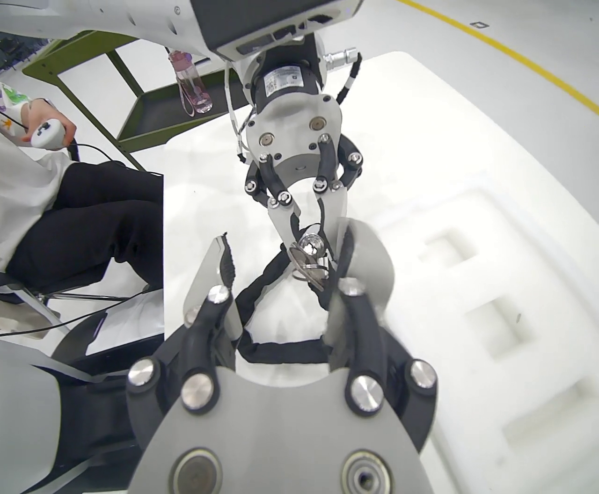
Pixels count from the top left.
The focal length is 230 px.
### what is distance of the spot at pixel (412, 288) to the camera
233 millimeters

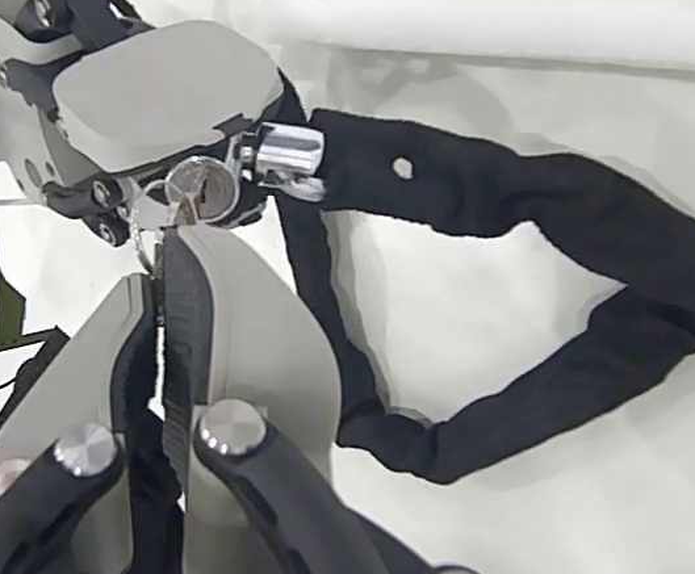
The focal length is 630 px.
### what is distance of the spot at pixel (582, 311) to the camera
247 millimeters

